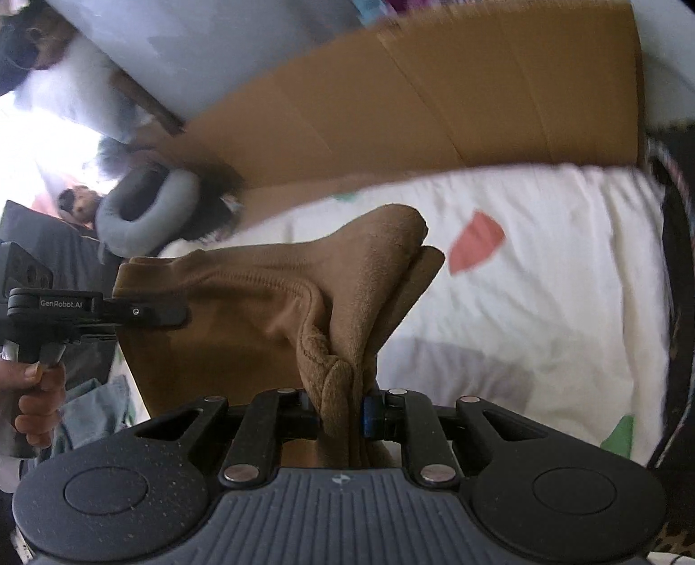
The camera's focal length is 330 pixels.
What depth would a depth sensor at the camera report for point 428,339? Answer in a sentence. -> From the lens, point 428,339 is about 297 mm away.
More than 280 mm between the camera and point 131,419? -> Yes
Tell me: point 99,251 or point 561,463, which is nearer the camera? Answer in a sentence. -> Of the two, point 99,251 and point 561,463, the one nearest the camera is point 561,463.
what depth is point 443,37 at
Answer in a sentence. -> Point 443,37 lies at roughly 210 mm from the camera.
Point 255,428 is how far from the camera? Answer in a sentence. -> Along the camera's viewing axis, point 255,428 is 69 mm out.
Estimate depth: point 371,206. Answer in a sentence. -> The z-distance from the camera to point 371,206 is 432 mm.
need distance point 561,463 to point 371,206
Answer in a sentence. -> The straight-line distance between point 561,463 and point 371,206 is 406 mm.
